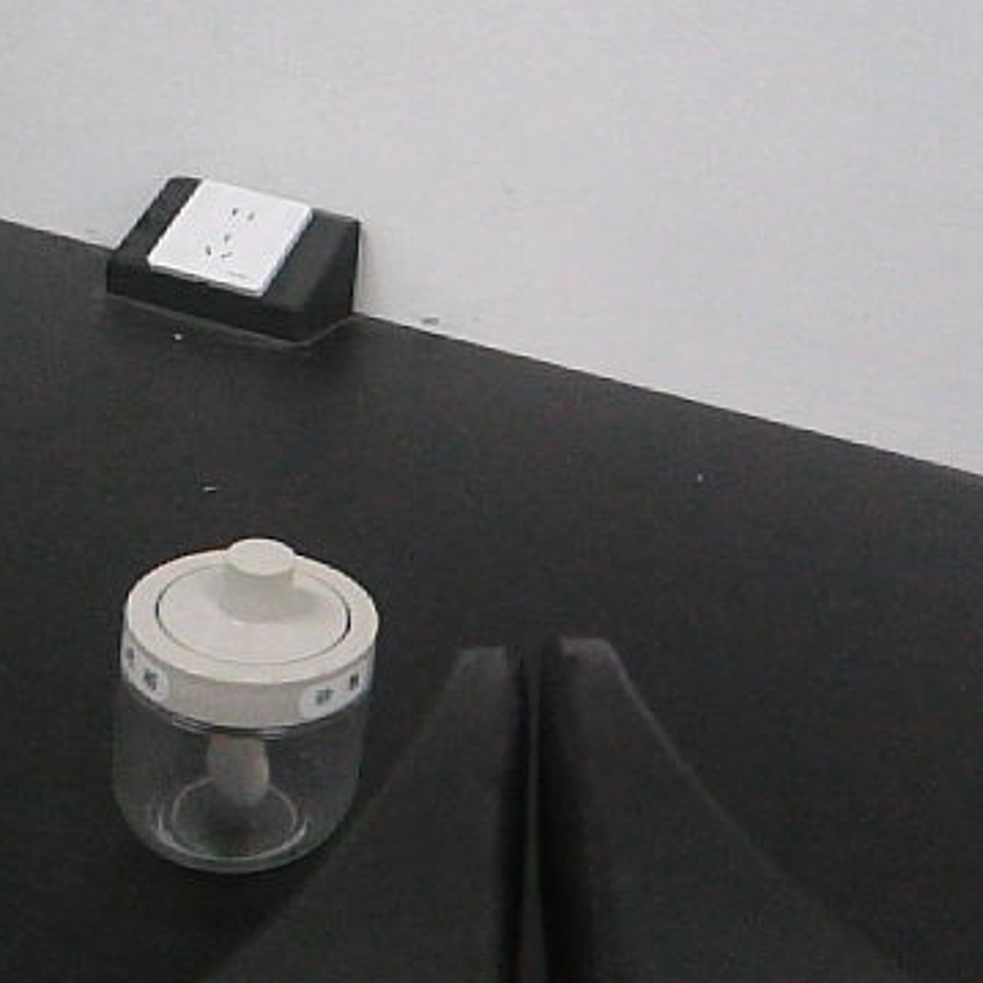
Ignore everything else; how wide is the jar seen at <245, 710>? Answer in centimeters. around 7.7 centimeters
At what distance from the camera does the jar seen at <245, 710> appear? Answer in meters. around 0.407 meters
